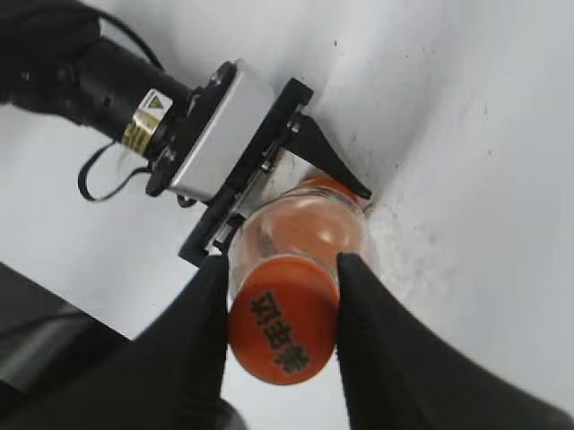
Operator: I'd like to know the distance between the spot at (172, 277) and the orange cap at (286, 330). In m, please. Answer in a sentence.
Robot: The actual distance between the spot at (172, 277) and the orange cap at (286, 330) is close to 0.287 meters.
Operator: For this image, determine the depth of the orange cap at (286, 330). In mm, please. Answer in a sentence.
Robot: In camera coordinates, the orange cap at (286, 330) has a depth of 102 millimeters.
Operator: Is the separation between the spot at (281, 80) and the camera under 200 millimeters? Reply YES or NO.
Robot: NO.
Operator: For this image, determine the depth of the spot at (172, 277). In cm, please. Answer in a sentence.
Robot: The spot at (172, 277) lies at roughly 36.9 centimeters from the camera.
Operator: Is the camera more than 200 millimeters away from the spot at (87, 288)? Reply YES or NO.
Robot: YES.
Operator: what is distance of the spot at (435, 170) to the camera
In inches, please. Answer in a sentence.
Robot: Seen from the camera, the spot at (435, 170) lies at a depth of 12.9 inches.
